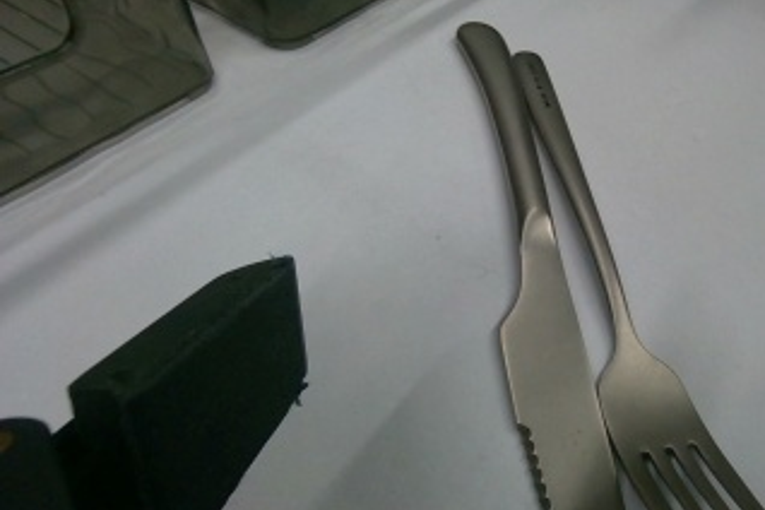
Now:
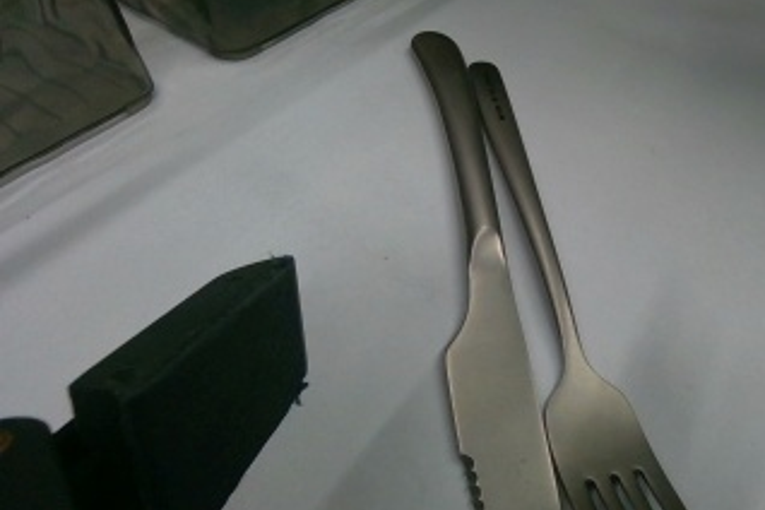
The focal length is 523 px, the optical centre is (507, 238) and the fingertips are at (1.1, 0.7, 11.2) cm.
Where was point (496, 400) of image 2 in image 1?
[551, 373]
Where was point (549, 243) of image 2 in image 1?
[598, 226]
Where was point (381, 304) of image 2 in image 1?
[435, 281]
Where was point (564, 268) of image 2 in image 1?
[613, 249]
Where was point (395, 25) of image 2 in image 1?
[439, 15]
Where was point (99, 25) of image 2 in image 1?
[166, 15]
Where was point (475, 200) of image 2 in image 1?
[524, 183]
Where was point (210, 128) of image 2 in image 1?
[267, 113]
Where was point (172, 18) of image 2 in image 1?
[229, 9]
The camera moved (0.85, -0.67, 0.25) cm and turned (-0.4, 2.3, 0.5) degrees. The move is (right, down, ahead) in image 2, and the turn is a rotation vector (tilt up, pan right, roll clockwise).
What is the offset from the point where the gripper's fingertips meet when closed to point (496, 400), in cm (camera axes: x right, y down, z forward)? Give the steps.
In image 1: (551, 373)
Lens distortion: small
Without the rotation = (551, 373) rotated by (0.4, -2.3, -0.5) degrees = (531, 368)
Disparity in x = 531 - 496 = 35 px
Pixels from centre = 531 - 507 = 24 px
Depth = (focal length · move right - pixels from centre · move ahead) / disparity = (523 · 0.85 - 24 · 0.25) / 35 = (444.55 - 6) / 35 = 438.55 / 35 = 12.5 cm
Right of the camera = (x - centre x) · depth / focal length = (496 - 507) · 12.5 / 523 = -0.3 cm
Down from the camera = (y - centre y) · depth / focal length = (400 - 238) · 12.5 / 523 = 3.9 cm
From the fingertips = (right, down, depth) - fingertips = (-0.3, 3.9, 12.5) - (1.1, 0.7, 11.2) = (-1.4, 3.2, 1.3) cm
Between the fingers? no
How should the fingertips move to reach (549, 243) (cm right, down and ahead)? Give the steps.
In image 1: (598, 226)
Lens distortion: small
Without the rotation = (598, 226) rotated by (0.4, -2.3, -0.5) degrees = (576, 222)
Disparity in x = 576 - 549 = 27 px
Pixels from centre = 576 - 507 = 69 px
Depth = (focal length · move right - pixels from centre · move ahead) / disparity = (523 · 0.85 - 69 · 0.25) / 27 = (444.55 - 17.25) / 27 = 427.3 / 27 = 15.8 cm
Right of the camera = (x - centre x) · depth / focal length = (549 - 507) · 15.8 / 523 = 1.3 cm
Down from the camera = (y - centre y) · depth / focal length = (243 - 238) · 15.8 / 523 = 0.2 cm
From the fingertips = (right, down, depth) - fingertips = (1.3, 0.2, 15.8) - (1.1, 0.7, 11.2) = (0.2, -0.5, 4.6) cm
Between the fingers? no
